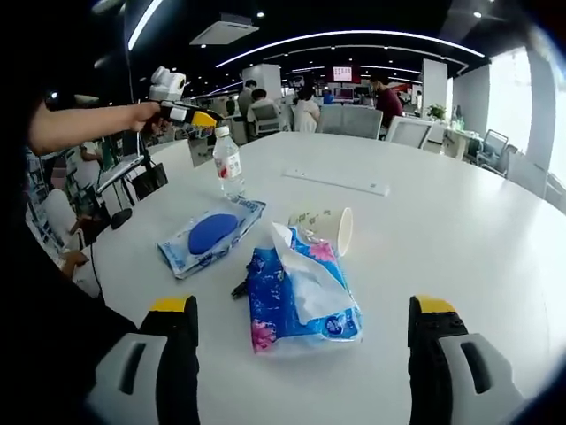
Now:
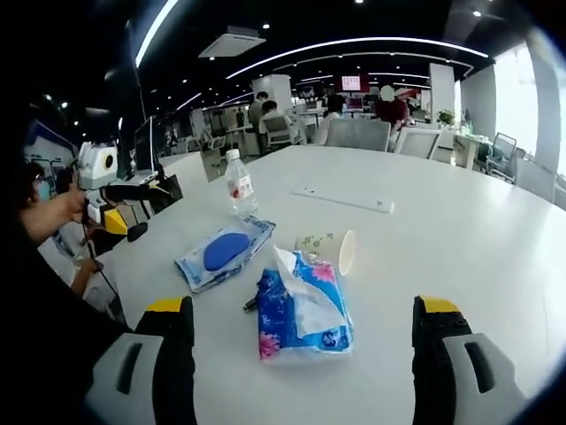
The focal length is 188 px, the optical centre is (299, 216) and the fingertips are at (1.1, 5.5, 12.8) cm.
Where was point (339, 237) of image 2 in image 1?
[337, 213]
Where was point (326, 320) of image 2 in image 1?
[330, 302]
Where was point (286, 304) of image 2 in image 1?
[283, 285]
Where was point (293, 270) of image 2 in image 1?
[289, 246]
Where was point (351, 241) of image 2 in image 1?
[349, 219]
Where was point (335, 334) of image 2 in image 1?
[340, 319]
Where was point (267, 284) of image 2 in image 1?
[258, 265]
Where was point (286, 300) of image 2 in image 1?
[282, 281]
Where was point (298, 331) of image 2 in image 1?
[299, 316]
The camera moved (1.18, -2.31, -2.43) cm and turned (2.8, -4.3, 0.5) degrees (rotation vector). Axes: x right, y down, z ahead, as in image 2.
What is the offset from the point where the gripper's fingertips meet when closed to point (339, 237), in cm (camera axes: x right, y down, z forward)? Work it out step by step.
Match in image 1: (337, 213)
Lens distortion: small
Without the rotation = (337, 213) rotated by (-2.8, 4.3, -0.5) degrees = (352, 222)
Parallax in y = 222 - 237 = -15 px
Pixels from centre = 222 - 216 = 6 px
Depth = (focal length * move down - pixels from centre * move ahead) / parallax = (188 * (-2.31) - 6 * (-2.43)) / (-15) = (-434.28 - (-14.58)) / (-15) = -419.7 / (-15) = 28.0 cm
Right of the camera: about 6.1 cm
Down from the camera: about 3.2 cm
Offset = (right, down, depth) - fingertips = (6.1, 3.2, 28.0) - (1.1, 5.5, 12.8) = (5.0, -2.3, 15.2) cm
Would closing now pinch that exact spot? no
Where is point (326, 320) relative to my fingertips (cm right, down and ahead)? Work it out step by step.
Match in image 1: (330, 302)
Lens distortion: large, but it has little effect on this depth
Without the rotation = (330, 302) rotated by (-2.8, 4.3, -0.5) degrees = (346, 315)
Parallax in x = 346 - 326 = 20 px
Pixels from centre = 346 - 299 = 47 px
Depth = (focal length * move right - pixels from centre * move ahead) / parallax = (188 * 1.18 - 47 * (-2.43)) / 20 = (221.84 - (-114.21)) / 20 = 336.05 / 20 = 16.8 cm
Right of the camera: about 2.8 cm
Down from the camera: about 10.5 cm
Offset = (right, down, depth) - fingertips = (2.8, 10.5, 16.8) - (1.1, 5.5, 12.8) = (1.7, 5.0, 4.0) cm
Would closing now pinch that exact spot? no
